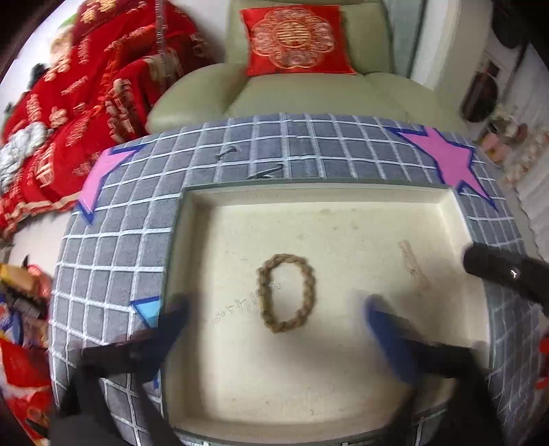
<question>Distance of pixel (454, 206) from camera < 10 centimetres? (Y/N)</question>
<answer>N.</answer>
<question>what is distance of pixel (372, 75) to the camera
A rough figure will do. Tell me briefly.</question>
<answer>It's 64 centimetres away.</answer>
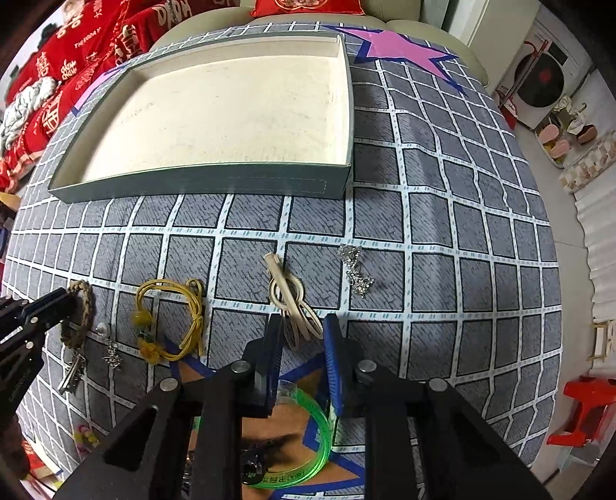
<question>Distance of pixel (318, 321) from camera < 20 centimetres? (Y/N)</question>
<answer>Y.</answer>
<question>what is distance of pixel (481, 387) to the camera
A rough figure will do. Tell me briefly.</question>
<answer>It's 11 centimetres away.</answer>
